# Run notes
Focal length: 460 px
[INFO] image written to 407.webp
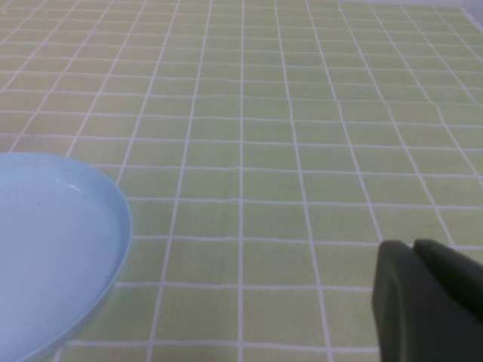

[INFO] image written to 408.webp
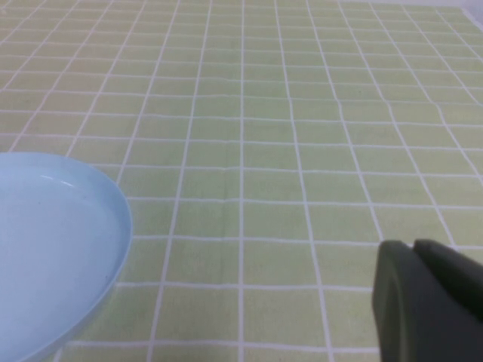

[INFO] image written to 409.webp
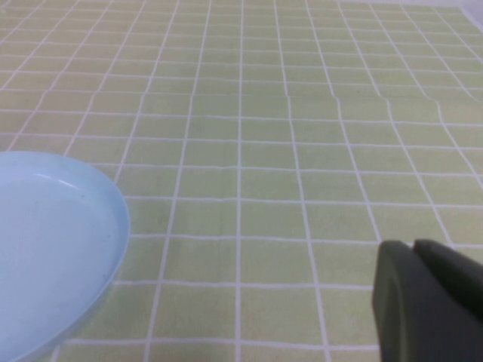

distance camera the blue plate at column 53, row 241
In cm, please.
Close to 33.7 centimeters.

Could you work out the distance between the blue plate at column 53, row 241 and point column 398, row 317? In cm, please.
It comes to 29.4 centimeters.

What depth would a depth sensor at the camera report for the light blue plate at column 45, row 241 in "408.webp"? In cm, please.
It's roughly 33.7 centimeters from the lens.

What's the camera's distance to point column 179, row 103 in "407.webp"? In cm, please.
The depth is 51.5 centimeters.

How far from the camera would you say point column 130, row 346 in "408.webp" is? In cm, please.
I'd estimate 28.0 centimeters.

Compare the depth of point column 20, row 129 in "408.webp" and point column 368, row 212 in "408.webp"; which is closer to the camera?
Point column 368, row 212 in "408.webp" is in front.

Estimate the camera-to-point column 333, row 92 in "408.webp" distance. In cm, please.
The camera is 54.8 centimeters from point column 333, row 92 in "408.webp".

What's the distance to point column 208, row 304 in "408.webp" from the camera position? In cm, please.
The camera is 30.5 centimeters from point column 208, row 304 in "408.webp".

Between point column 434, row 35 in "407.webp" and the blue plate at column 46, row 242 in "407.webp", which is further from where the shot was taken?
The farther one is point column 434, row 35 in "407.webp".

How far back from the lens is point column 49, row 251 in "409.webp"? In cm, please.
33.1 centimeters or so.

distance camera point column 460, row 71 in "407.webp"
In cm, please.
Looks like 60.7 centimeters.

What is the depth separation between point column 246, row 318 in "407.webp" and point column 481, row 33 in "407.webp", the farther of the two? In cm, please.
Close to 41.9 centimeters.

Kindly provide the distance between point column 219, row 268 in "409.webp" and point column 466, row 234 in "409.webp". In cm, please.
approx 19.9 centimeters

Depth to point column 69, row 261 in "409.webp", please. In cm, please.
Looks like 32.4 centimeters.

